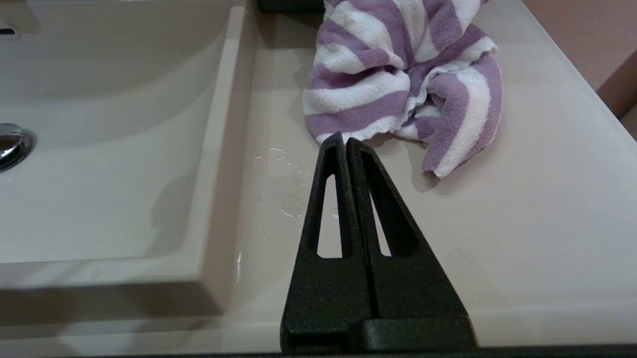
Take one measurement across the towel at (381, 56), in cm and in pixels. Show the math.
Real size ≈ 16.6 cm
Endpoints: (316, 42), (501, 82)
Size in pixels = sqrt((501 - 316)^2 + (82 - 42)^2) = 189 px
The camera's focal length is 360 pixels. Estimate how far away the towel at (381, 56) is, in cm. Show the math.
Distance = focal length * real size / size in pixels = 360 * 16.6 / 189 = 31.6 cm
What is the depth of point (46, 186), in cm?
36.0
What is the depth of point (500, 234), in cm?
26.2
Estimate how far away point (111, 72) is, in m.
0.417
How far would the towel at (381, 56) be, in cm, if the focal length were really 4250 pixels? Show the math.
Distance = focal length * real size / size in pixels = 4250 * 16.6 / 189 = 373.3 cm
